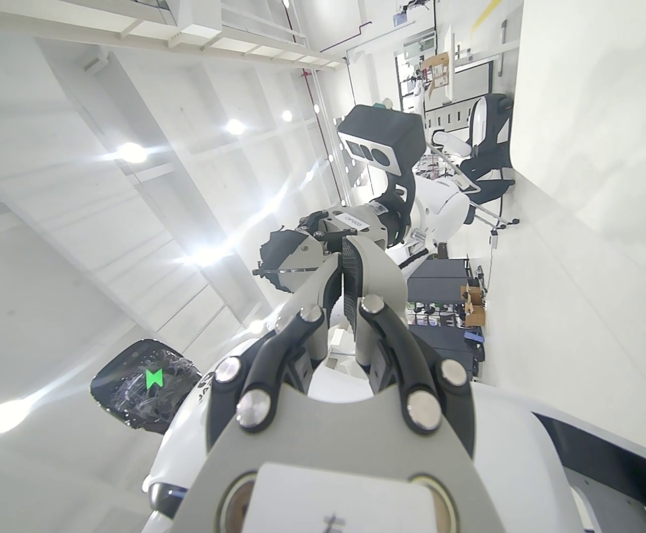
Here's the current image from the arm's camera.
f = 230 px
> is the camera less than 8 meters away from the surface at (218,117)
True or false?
True
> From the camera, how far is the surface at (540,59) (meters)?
0.353 meters
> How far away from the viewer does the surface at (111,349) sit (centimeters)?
360.6 centimeters
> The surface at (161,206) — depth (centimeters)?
413.2 centimeters
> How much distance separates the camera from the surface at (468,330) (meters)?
4.477 meters
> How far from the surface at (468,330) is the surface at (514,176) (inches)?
127.7 inches
